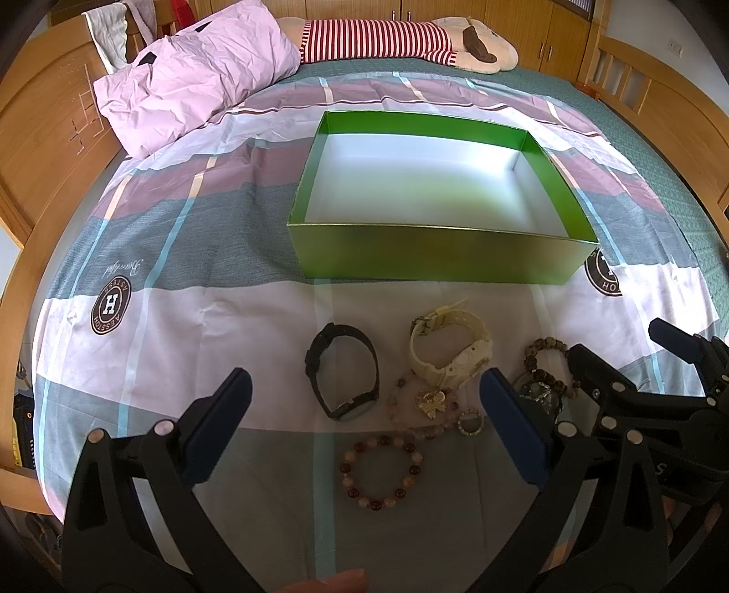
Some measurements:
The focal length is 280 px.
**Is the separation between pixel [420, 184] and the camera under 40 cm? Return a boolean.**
true

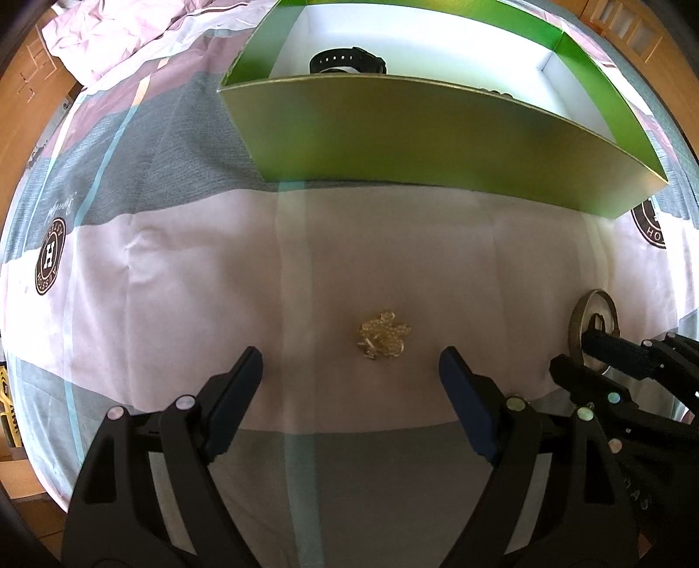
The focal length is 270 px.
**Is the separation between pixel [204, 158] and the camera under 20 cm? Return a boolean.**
true

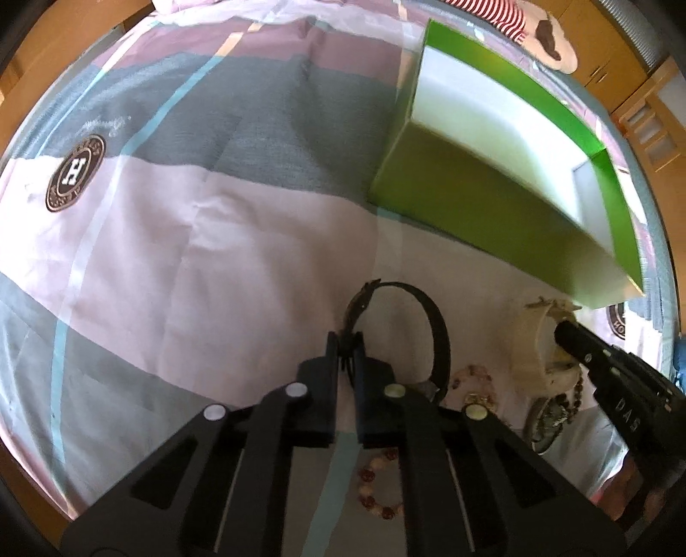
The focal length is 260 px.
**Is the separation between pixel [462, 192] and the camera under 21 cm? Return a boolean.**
true

